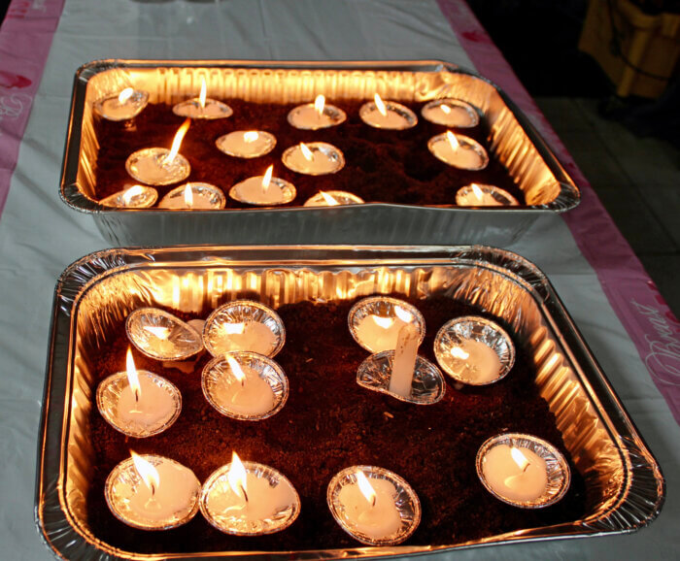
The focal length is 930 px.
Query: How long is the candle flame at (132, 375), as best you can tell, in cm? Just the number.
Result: 4.2
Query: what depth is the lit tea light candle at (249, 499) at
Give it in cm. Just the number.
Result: 68.9
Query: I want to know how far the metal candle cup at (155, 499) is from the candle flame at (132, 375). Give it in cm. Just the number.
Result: 10.1
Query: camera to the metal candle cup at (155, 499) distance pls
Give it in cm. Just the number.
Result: 68.1
